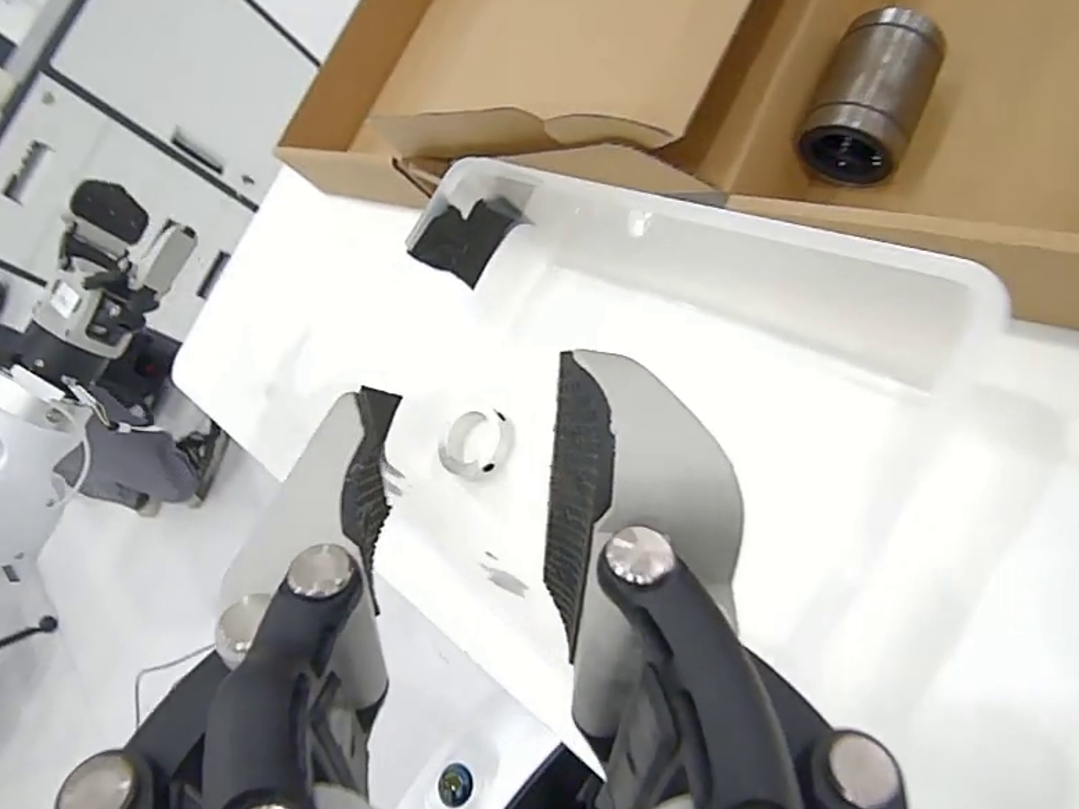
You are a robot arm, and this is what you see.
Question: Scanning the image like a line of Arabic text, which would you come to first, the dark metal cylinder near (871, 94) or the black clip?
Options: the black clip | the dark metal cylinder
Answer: the dark metal cylinder

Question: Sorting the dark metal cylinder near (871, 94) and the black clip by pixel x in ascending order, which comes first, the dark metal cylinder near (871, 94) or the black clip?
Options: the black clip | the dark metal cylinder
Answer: the black clip

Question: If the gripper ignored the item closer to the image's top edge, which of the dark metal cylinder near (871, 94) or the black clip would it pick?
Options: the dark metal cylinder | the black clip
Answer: the black clip

